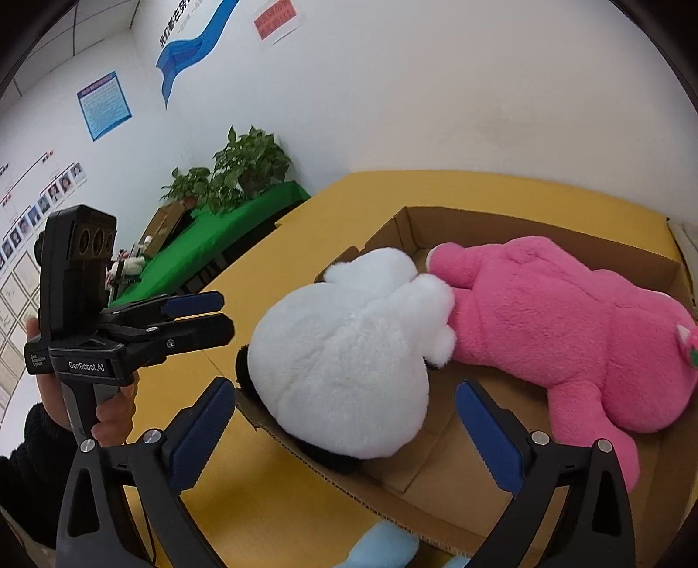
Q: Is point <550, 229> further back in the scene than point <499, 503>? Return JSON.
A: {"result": true}
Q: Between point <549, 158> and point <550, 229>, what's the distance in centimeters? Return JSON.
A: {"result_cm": 39.8}
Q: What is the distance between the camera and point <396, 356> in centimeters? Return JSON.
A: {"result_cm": 17.1}
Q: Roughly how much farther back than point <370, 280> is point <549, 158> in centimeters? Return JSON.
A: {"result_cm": 21.1}
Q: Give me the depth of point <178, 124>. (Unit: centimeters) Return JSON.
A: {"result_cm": 141.4}
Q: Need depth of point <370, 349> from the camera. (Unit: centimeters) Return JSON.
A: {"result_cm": 16.8}
